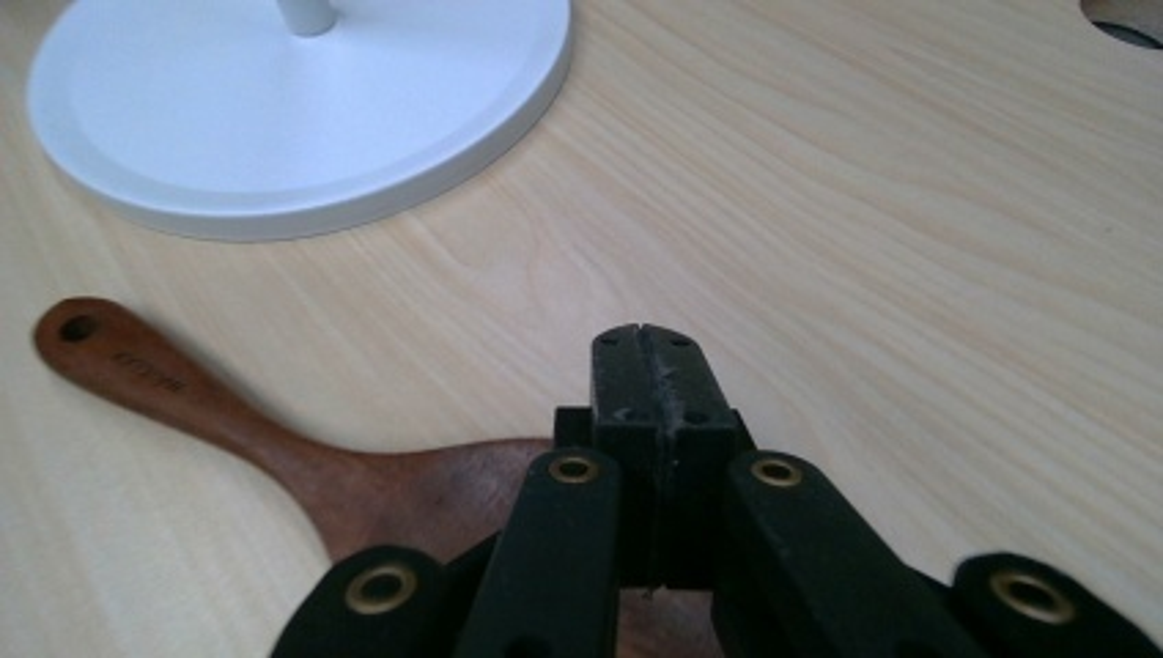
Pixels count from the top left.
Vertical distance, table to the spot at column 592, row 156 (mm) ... 0
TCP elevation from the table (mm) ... 52
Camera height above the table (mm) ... 151
